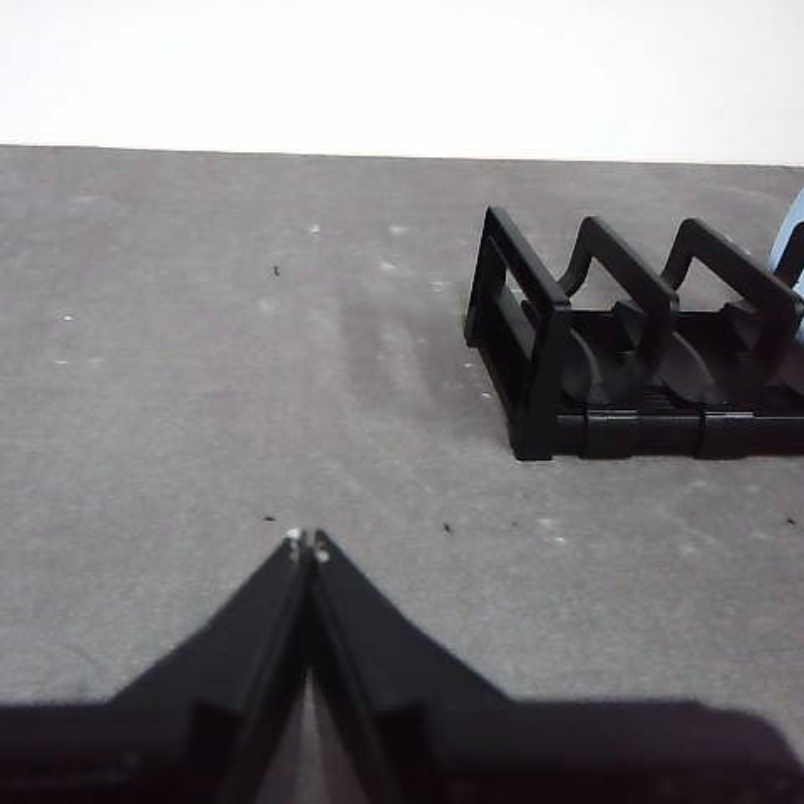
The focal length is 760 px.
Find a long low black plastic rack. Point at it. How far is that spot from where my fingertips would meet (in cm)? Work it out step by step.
Where the fingertips would meet: at (307, 556), depth ≈ 13.3 cm
Long low black plastic rack: at (647, 376), depth ≈ 34.5 cm
Forward = object depth - fingertip depth = 34.5 - 13.3 = 21.2 cm
Right of the fingertips ≈ 15.3 cm
Down from the fingertips ≈ -3.9 cm
Distance = sqrt(forward^2 + right^2 + down^2) = sqrt(21.2^2 + 15.3^2 + (-3.9)^2) = 26.4 cm
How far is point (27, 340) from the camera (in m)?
0.427
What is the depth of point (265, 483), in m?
0.332
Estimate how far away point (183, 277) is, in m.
0.510
